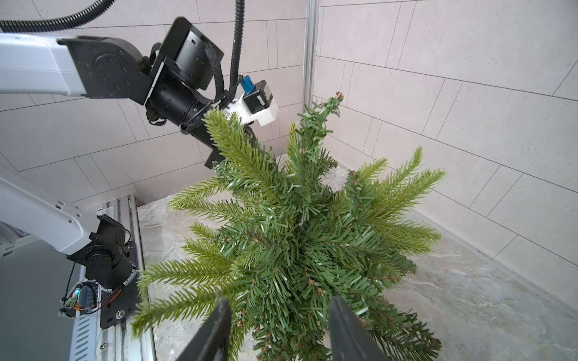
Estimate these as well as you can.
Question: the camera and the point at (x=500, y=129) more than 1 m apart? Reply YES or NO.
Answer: NO

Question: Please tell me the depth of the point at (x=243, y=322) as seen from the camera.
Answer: 16.4 cm

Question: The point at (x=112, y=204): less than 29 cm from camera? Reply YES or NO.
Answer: NO

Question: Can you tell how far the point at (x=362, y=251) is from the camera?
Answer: 18.9 cm

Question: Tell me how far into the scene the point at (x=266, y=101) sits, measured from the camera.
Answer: 27.3 cm

